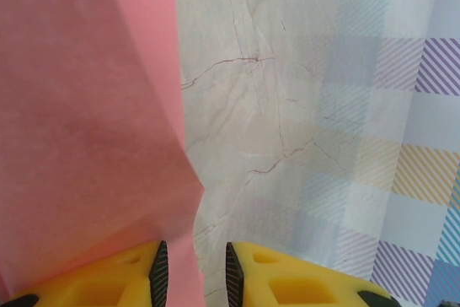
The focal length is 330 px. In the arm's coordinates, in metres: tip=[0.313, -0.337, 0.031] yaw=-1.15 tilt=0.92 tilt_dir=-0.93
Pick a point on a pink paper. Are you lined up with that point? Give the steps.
Pink paper: at (61, 165)
Going straight down, the gripper lands at: (165, 243)
Gap right in the image ≈ -0.029 m
Gap up in the image ≈ 0.034 m
Image right, in the arm's axes = (cos(yaw), sin(yaw)) = (cos(-1.15), sin(-1.15)) = (0.408, -0.913)
Image up, in the arm's axes = (-sin(yaw), cos(yaw)) = (0.913, 0.408)
Move = gap right × image right + gap up × image up = -0.029 × (0.408, -0.913) + 0.034 × (0.913, 0.408) = (0.019, 0.040) m
New position = tip + move = (0.313, -0.337) + (0.019, 0.040) = (0.332, -0.297) m
Length of the move = √(0.019² + 0.040²) = 0.044 m
Lined up (within 0.02 m)? 0.044 ≥ 0.02, so no
